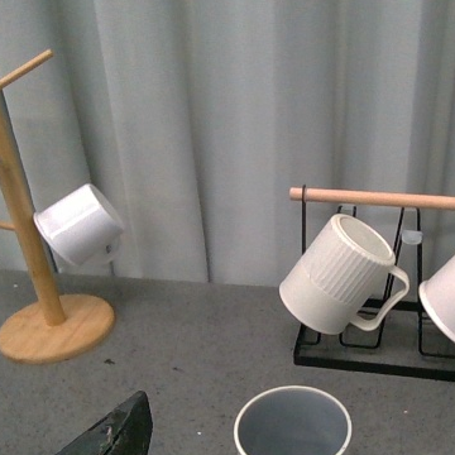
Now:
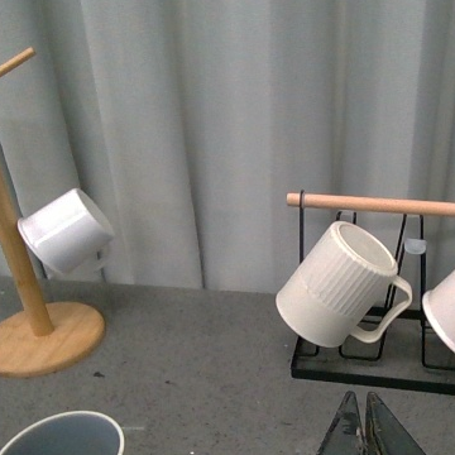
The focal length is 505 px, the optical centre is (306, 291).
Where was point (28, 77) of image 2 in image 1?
[43, 78]
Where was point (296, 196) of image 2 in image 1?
[298, 190]
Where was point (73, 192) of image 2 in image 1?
[87, 187]
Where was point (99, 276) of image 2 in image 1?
[108, 269]
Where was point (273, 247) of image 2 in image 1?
[276, 241]
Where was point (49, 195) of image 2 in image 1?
[62, 190]
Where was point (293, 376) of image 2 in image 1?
[296, 363]
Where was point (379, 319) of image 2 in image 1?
[378, 309]
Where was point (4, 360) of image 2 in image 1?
[19, 348]
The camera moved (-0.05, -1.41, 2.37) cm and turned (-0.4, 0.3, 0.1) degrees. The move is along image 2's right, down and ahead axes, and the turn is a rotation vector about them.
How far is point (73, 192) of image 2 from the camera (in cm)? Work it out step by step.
Same point in image 1: (87, 187)
Lens distortion: small
With the camera's turn undone = (87, 187) rotated by (0.4, -0.3, -0.1) degrees = (83, 183)
Shift in x = 83 - 73 = 10 px
Pixels from centre = 83 - 306 = -223 px
Depth = (focal length * move right - pixels from centre * move ahead) / shift = (505 * (-0.05) - (-223) * 2.37) / 10 = (-25.25 - (-528.51)) / 10 = 503.26 / 10 = 50.3 cm
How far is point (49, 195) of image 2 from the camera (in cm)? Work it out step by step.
Same point in image 1: (62, 190)
Lens distortion: small
With the camera's turn undone = (62, 190) rotated by (0.4, -0.3, -0.1) degrees = (58, 186)
Shift in x = 58 - 49 = 9 px, too small to triangulate
Estimated depth: about 61.4 cm
